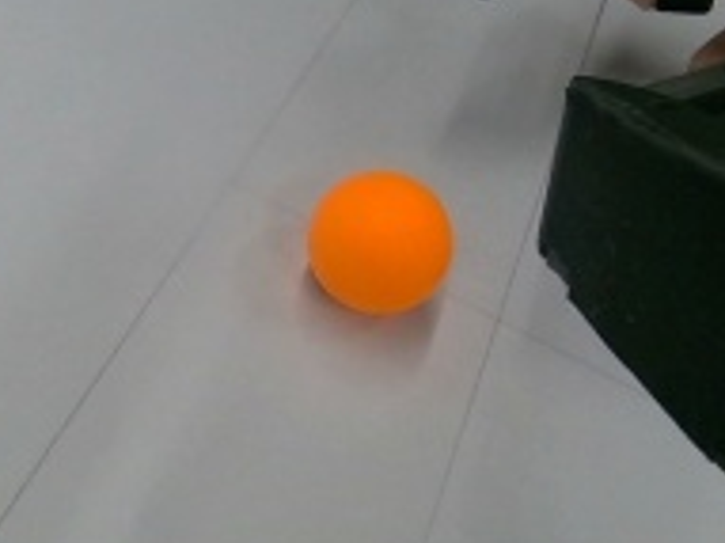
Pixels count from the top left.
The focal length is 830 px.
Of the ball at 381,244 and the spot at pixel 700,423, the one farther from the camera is the ball at 381,244.
